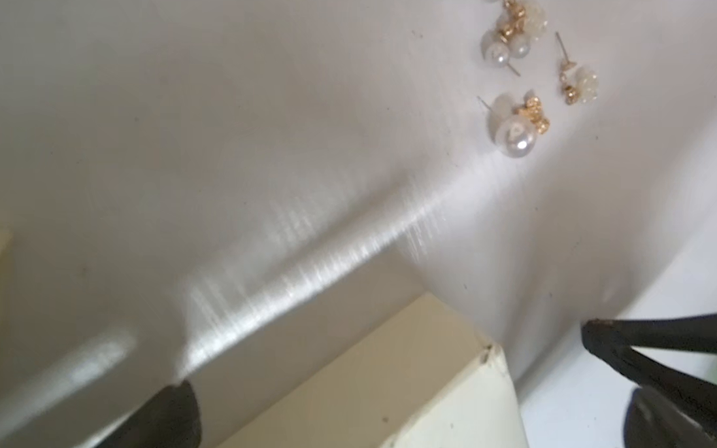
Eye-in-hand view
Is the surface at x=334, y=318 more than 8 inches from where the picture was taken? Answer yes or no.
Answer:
No
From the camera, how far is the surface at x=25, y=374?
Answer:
3.8 inches
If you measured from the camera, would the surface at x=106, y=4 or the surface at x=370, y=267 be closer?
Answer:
The surface at x=106, y=4
